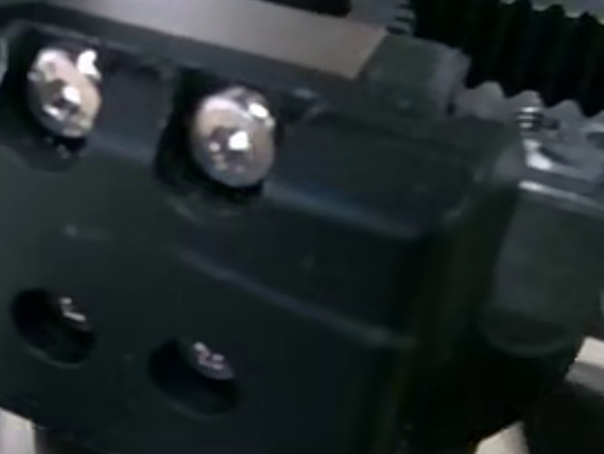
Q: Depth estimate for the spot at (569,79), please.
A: 7.1 centimetres
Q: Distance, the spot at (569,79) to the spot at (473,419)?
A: 2.7 centimetres
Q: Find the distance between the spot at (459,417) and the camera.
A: 6.6 centimetres
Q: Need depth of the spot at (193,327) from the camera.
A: 5.4 centimetres
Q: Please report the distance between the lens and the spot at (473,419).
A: 6.8 centimetres
